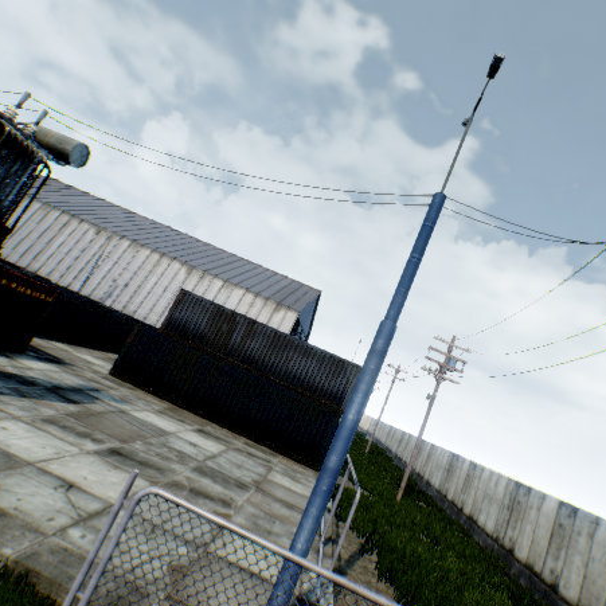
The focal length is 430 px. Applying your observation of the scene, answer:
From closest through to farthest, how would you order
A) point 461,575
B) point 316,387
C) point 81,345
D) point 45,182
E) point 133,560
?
point 133,560, point 45,182, point 461,575, point 316,387, point 81,345

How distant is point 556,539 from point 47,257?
5760cm

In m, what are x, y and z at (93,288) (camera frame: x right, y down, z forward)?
(-24.54, -1.90, 52.98)

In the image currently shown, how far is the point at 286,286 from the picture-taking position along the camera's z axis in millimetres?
60411

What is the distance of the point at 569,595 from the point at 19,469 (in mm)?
16443

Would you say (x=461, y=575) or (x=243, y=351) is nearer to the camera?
(x=461, y=575)

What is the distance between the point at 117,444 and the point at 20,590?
7429mm

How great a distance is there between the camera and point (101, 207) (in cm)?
6504

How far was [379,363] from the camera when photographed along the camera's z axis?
284 inches

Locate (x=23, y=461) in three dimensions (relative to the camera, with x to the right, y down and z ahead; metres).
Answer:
(-5.51, 3.13, 9.23)

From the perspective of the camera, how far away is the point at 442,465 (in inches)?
1276

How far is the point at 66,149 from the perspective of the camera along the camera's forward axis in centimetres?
1298

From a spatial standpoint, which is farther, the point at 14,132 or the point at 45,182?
the point at 45,182

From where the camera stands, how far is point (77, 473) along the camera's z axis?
9.74 metres

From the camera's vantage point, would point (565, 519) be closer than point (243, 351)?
Yes

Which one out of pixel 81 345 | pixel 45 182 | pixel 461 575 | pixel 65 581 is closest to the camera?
pixel 65 581

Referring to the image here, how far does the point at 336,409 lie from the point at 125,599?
1964cm

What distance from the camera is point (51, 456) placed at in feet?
33.1

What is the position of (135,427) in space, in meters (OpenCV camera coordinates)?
(-5.68, 4.24, 15.51)

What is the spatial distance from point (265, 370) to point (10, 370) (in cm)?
1297

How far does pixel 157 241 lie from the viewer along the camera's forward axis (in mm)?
59221

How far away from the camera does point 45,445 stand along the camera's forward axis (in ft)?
34.6

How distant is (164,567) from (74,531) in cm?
156
